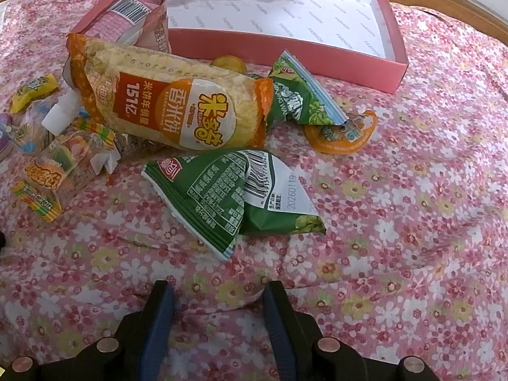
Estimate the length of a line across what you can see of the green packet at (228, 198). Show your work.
Physical size ≈ 5.1 cm
Edges: (173, 214), (298, 180)
Size in the image = √((298 - 173)² + (214 - 180)²) = 130 px
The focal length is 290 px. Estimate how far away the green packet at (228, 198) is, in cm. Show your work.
Distance = focal length · physical size / size in the image = 290 · 5.1 / 130 = 11.4 cm
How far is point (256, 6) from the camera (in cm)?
23.7
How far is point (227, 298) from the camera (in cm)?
11.0
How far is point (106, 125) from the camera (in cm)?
13.6
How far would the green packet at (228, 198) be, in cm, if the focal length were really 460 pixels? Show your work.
Distance = focal length · physical size / size in the image = 460 · 5.1 / 130 = 18.0 cm
